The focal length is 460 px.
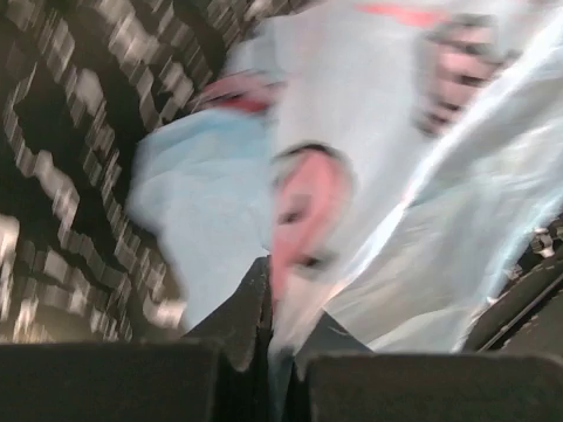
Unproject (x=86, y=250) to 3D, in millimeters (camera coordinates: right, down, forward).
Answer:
(-149, 30, 348)

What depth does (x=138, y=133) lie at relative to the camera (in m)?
0.37

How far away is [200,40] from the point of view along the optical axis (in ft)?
1.32

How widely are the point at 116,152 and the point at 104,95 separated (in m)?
0.05

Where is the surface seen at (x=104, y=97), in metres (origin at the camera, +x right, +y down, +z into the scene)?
(-0.142, -0.091, 0.367)

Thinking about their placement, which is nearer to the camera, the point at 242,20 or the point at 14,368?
the point at 14,368

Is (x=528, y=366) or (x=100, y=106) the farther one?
(x=100, y=106)

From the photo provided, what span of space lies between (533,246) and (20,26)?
55.6cm

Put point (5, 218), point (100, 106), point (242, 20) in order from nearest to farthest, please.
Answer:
1. point (5, 218)
2. point (100, 106)
3. point (242, 20)

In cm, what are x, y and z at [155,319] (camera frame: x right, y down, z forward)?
(-10.0, 8.6, 36.1)

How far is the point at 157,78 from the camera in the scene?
15.15 inches

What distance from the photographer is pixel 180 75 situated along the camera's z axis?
393mm

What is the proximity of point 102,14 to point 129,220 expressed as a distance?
17.2cm

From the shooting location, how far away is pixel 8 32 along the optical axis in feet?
1.14

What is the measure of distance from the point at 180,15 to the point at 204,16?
2.1 centimetres

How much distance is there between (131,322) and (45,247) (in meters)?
0.09

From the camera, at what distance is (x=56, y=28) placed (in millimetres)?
360

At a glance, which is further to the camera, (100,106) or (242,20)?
(242,20)

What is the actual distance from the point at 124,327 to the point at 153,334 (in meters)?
0.02

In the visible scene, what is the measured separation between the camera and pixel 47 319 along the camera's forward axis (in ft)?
1.09

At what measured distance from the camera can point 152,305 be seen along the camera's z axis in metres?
0.36

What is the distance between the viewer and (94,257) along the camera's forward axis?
0.35m

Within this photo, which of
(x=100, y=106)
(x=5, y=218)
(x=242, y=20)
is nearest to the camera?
(x=5, y=218)
